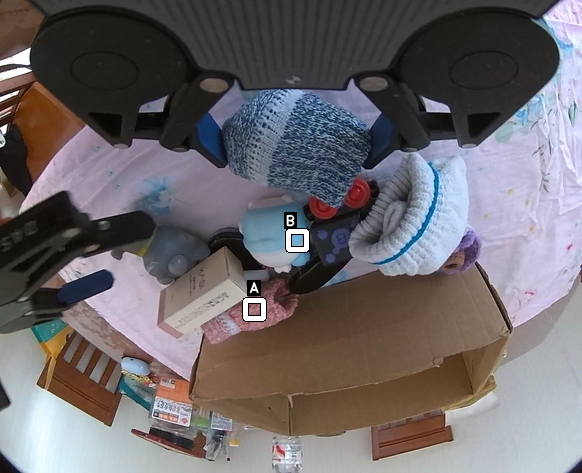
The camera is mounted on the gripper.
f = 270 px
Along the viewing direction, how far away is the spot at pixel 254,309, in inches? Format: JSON {"estimate_in": 7.7}
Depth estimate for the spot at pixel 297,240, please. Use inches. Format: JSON {"estimate_in": 6.8}
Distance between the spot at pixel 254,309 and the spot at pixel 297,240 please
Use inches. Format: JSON {"estimate_in": 2.6}
